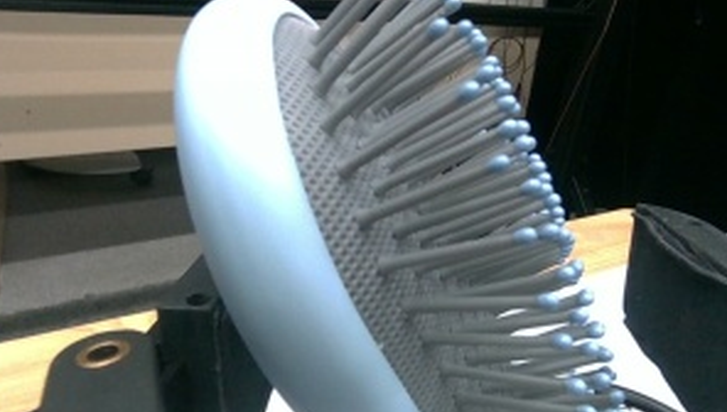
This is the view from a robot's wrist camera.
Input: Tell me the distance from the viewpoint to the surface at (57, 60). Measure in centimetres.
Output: 109.9 cm
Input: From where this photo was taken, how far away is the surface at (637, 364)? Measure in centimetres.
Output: 31.3 cm
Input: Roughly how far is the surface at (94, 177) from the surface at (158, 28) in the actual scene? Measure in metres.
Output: 0.795 m
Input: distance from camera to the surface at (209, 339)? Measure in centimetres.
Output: 7.3 cm
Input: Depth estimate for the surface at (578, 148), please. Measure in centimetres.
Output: 134.0 cm
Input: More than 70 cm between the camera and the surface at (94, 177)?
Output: yes
